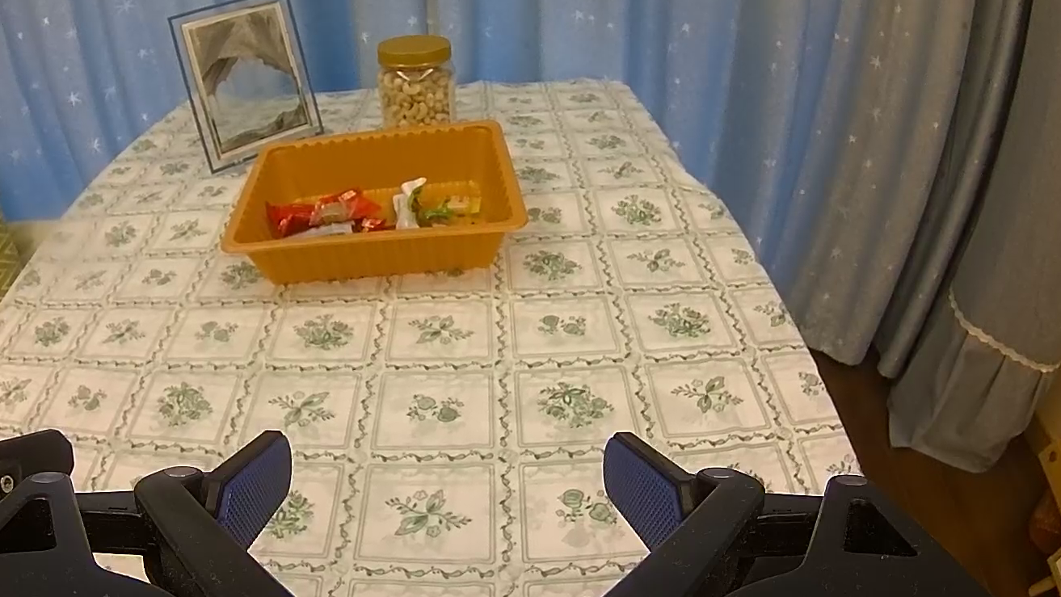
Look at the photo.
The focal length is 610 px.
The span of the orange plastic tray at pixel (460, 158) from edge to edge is 27 centimetres.
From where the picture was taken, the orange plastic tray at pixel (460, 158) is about 67 centimetres away.
